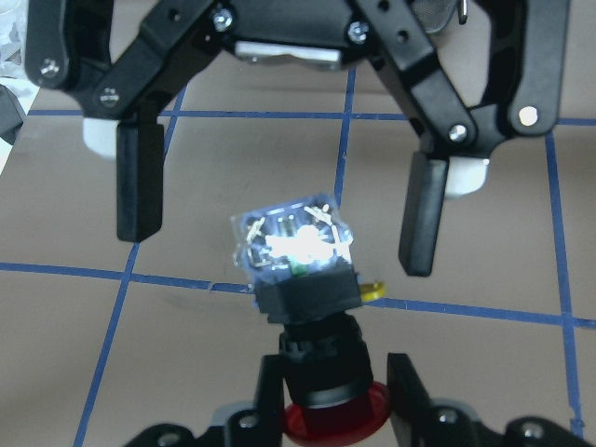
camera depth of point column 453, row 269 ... 46 cm
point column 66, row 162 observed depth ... 59 cm
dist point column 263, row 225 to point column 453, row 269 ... 37 cm
